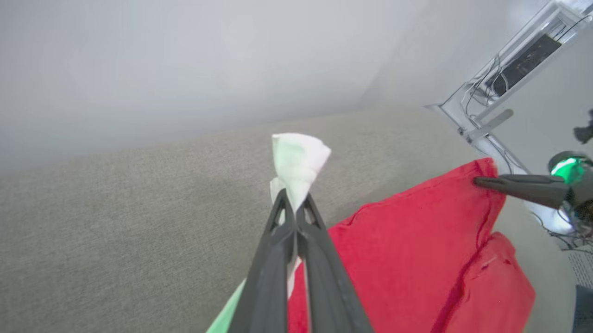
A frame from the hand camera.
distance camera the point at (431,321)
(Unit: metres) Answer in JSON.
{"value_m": 0.232}
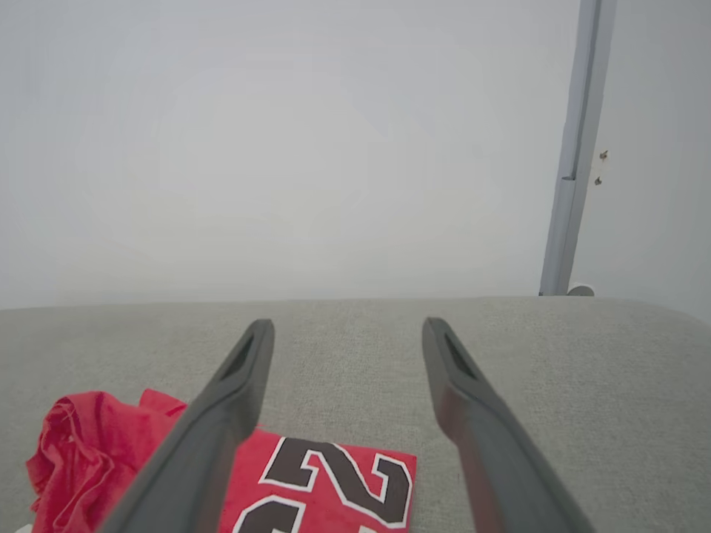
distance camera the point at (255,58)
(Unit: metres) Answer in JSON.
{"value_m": 0.500}
